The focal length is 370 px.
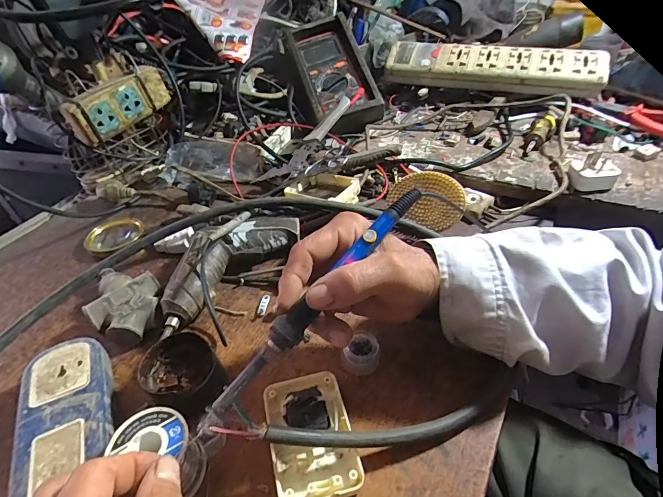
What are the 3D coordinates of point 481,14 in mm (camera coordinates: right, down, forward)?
(316, -495, 789)

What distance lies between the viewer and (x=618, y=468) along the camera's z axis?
484 millimetres

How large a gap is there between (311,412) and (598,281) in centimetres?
25.8

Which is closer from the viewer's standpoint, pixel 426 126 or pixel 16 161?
pixel 426 126

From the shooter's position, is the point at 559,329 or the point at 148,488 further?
the point at 559,329

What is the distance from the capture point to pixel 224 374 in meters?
0.333

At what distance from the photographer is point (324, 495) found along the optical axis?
25.1 cm

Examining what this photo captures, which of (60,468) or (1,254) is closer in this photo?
(60,468)

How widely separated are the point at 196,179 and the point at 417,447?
42.1 centimetres

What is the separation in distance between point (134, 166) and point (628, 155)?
2.343 ft

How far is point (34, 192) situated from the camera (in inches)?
33.07

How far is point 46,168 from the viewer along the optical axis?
2.624 feet

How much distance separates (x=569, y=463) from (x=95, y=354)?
584 millimetres

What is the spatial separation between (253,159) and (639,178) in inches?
20.34

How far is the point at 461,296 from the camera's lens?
0.918 feet

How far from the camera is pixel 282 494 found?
0.251m

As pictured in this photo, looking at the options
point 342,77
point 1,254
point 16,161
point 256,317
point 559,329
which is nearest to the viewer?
point 559,329

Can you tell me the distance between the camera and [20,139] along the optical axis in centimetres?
83.9

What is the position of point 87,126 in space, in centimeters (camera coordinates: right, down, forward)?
(-30.6, -15.3, 46.9)

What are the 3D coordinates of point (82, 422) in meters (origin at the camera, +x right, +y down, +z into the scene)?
(-0.183, 0.128, 0.275)

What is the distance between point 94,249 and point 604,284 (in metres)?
0.528

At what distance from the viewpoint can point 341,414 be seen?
0.943 feet

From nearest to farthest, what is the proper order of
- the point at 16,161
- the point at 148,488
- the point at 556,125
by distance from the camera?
the point at 148,488, the point at 556,125, the point at 16,161
